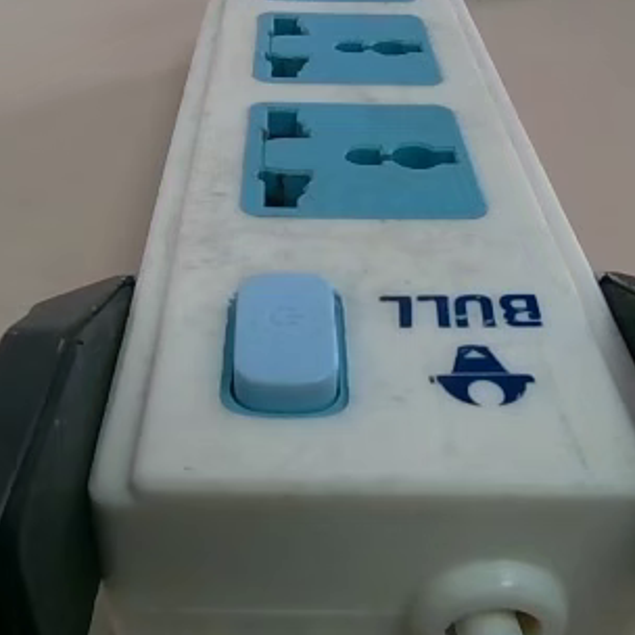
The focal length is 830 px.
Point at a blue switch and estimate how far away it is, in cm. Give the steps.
Location: (287, 331)
Opposite edges: (228, 343), (341, 343)
Apparent span = 341 - 228 = 113 px
Real span ≈ 1.1 cm
Distance from the camera = focal length * real span / apparent span = 830 * 1.1 / 113 = 8.1 cm
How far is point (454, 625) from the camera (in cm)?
8.0
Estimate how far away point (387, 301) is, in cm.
9.4
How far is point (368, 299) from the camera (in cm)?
9.4
